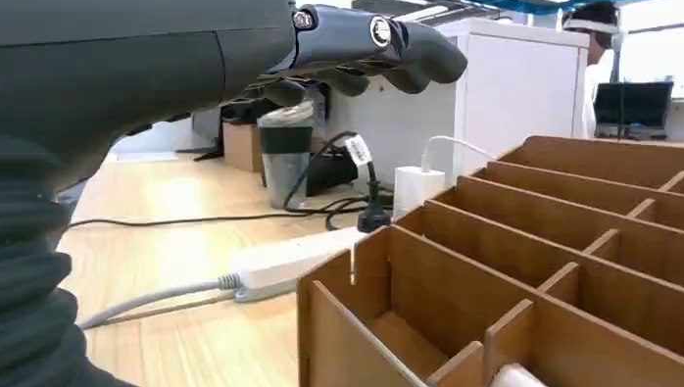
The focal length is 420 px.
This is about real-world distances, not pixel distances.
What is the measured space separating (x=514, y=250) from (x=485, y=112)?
10.79 inches

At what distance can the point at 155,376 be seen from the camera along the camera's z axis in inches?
9.48

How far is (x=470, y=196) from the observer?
0.228 m

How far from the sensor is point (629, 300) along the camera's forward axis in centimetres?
13.4

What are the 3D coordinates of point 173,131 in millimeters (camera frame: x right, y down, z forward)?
(-620, -229, 1569)

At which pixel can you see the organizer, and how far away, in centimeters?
[572,271], 14.7 centimeters

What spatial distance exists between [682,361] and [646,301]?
0.028m

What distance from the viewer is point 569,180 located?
199mm

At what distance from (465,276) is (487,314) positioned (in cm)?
1.7

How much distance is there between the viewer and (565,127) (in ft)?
1.575

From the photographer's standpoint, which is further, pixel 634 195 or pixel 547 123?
pixel 547 123

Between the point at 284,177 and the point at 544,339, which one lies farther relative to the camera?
the point at 284,177

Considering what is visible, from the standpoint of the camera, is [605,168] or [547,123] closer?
[605,168]

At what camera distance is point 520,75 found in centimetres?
43.2

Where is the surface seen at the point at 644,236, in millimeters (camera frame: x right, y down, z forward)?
(111, 16, 149)

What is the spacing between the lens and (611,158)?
0.203 meters

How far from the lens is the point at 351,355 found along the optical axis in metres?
0.165
